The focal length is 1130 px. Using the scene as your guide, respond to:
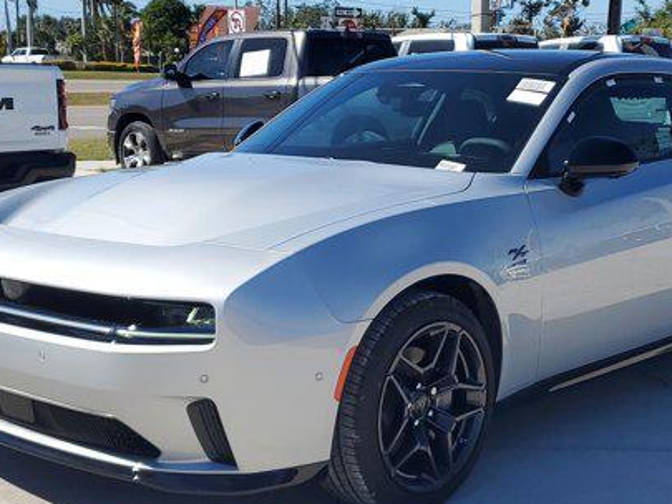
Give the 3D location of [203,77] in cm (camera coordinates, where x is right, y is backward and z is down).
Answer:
(-162, -1393, -215)

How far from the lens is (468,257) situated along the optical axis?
3904mm

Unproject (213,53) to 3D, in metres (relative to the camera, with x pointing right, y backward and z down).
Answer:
(-1.52, -14.06, -2.46)

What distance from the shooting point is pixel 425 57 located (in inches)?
212

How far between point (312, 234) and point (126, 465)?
0.92 metres

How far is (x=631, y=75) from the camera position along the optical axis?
500cm

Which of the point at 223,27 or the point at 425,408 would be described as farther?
the point at 223,27

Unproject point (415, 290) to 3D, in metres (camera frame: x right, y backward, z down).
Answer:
(0.27, -3.79, 0.13)

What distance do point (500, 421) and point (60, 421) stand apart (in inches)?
81.7

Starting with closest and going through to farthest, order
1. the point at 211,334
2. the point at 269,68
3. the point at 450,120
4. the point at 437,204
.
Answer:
the point at 211,334
the point at 437,204
the point at 450,120
the point at 269,68

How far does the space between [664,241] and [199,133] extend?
9667 millimetres

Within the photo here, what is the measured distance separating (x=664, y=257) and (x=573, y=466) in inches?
40.9

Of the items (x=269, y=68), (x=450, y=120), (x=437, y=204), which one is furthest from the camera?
(x=269, y=68)

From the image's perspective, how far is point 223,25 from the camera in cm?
3050

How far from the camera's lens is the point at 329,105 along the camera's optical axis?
5258 mm

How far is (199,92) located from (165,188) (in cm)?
976

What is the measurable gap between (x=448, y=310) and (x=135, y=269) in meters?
1.07

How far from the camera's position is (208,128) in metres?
13.8

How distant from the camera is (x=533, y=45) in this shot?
57.3ft

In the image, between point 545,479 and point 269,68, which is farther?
point 269,68

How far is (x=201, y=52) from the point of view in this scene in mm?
14149

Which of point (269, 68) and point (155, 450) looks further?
point (269, 68)

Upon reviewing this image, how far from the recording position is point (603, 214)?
14.7 ft
